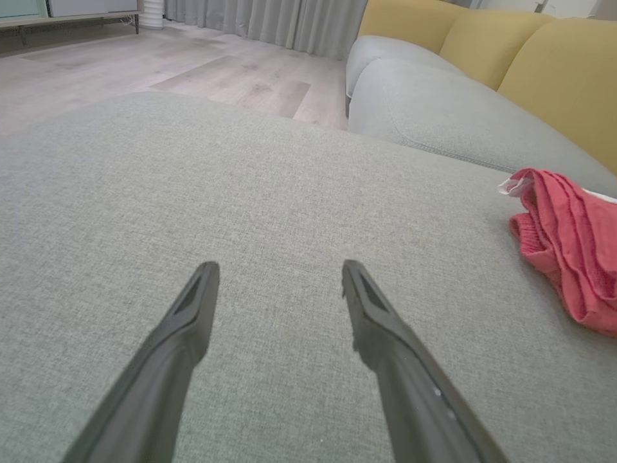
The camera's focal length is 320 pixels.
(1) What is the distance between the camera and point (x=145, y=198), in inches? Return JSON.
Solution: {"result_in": 8.6}
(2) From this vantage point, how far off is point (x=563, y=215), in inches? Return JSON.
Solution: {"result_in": 9.0}
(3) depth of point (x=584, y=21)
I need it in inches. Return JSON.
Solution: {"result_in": 45.2}
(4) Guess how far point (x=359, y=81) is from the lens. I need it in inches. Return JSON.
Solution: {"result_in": 57.9}
